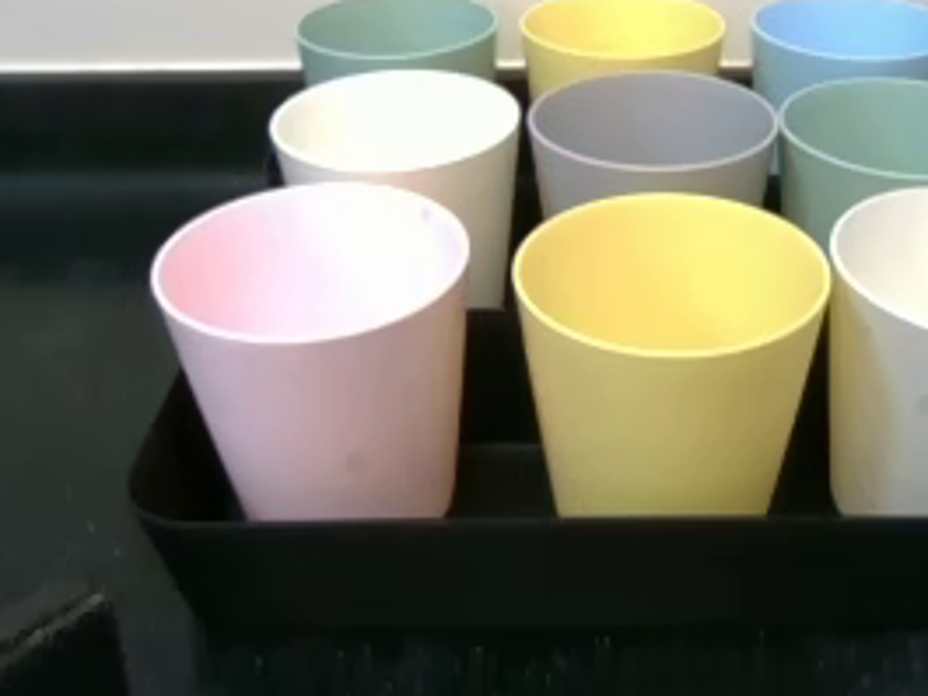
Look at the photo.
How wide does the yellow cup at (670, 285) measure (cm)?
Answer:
6.2 cm
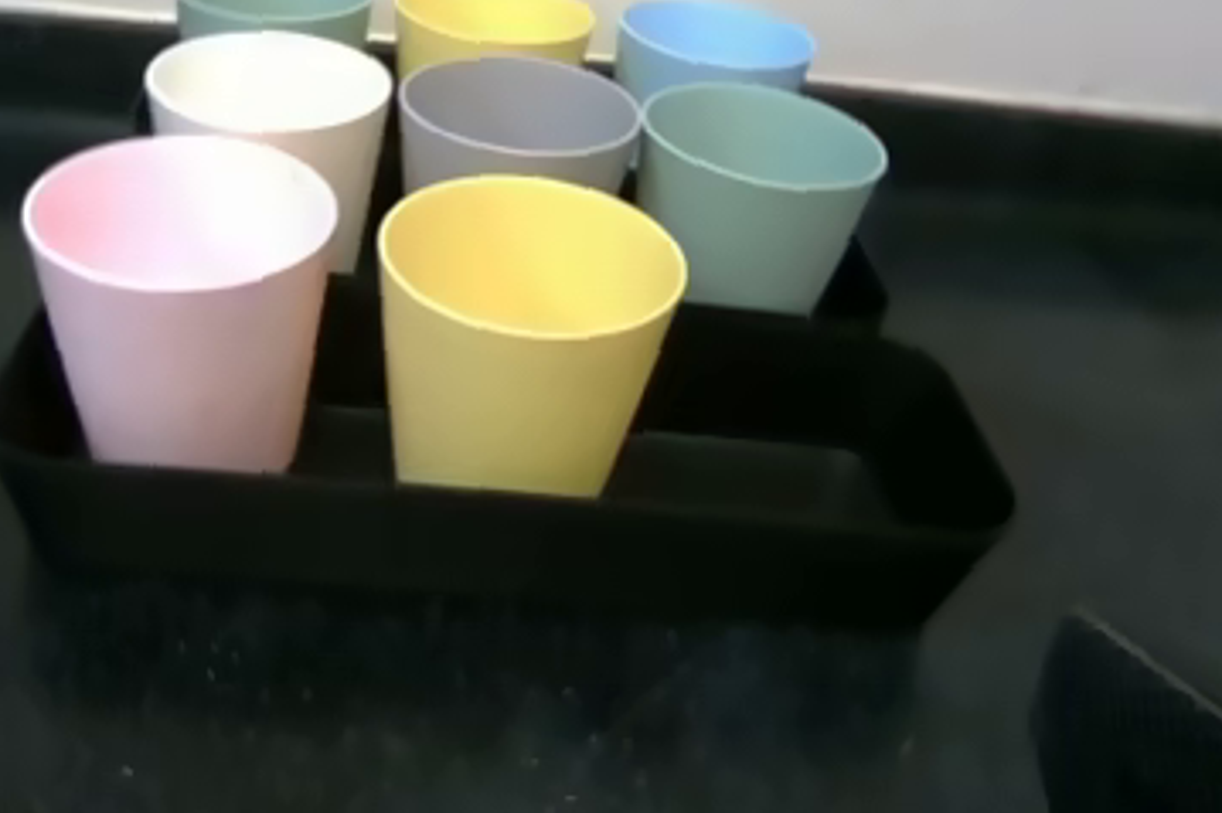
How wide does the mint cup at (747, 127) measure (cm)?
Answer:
6.6 cm
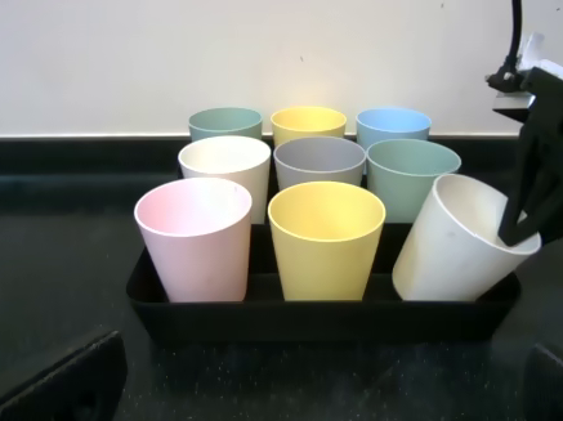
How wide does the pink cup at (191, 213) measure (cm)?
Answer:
6.4 cm
